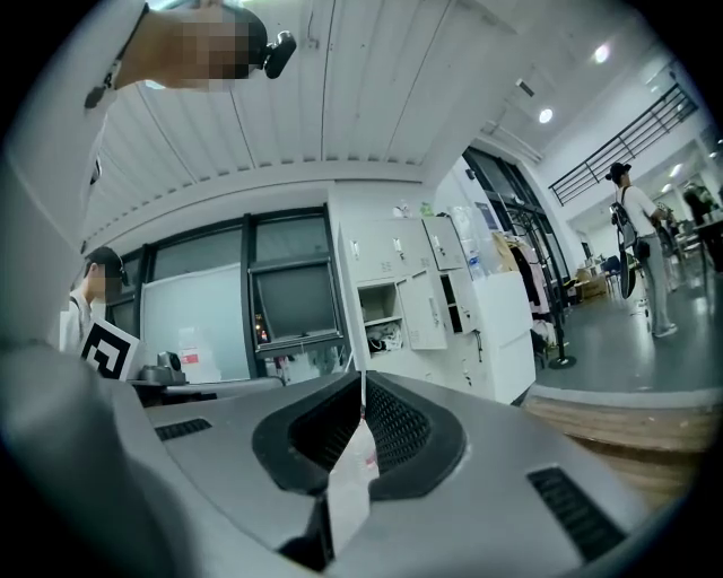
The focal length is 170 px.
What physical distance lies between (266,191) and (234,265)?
2.774 feet

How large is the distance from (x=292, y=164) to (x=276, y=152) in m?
0.210

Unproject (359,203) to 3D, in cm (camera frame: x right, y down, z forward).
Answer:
(-2.3, -86.6, 164.5)

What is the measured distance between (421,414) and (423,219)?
1.330 m

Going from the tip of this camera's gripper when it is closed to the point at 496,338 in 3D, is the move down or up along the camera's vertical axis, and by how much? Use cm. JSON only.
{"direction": "down", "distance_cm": 29.5}

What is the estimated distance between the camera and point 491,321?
102.0 centimetres

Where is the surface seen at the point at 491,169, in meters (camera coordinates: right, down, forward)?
(3.234, -2.950, 3.130)

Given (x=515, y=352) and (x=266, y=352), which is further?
(x=266, y=352)

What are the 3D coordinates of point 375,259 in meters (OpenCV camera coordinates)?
(0.083, -0.179, 1.038)

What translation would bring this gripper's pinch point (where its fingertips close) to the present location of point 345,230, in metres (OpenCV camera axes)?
(-0.100, -0.417, 0.942)

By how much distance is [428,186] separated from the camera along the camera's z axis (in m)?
1.916

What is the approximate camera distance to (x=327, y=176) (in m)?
1.597

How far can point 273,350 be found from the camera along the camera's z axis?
140.8cm

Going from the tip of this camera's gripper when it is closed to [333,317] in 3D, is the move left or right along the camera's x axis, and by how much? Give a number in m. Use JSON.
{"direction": "left", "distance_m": 0.297}

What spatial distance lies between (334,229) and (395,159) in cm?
119.1

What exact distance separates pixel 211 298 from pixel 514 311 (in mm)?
2752

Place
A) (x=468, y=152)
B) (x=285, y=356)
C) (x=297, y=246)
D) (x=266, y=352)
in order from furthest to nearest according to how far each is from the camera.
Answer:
(x=468, y=152), (x=297, y=246), (x=285, y=356), (x=266, y=352)

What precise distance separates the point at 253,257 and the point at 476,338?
2179 millimetres

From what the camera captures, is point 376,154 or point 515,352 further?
point 376,154

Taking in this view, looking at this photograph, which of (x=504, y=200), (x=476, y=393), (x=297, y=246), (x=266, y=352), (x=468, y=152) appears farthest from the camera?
(x=468, y=152)

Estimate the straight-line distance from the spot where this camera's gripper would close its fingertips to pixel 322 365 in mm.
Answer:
1753

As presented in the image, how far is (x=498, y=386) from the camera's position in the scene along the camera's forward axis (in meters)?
0.934

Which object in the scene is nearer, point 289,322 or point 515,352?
point 515,352

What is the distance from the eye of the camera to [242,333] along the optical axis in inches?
56.55

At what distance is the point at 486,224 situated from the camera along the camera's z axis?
1.319 m

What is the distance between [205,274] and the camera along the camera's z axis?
1.477 meters

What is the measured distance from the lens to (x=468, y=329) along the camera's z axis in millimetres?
951
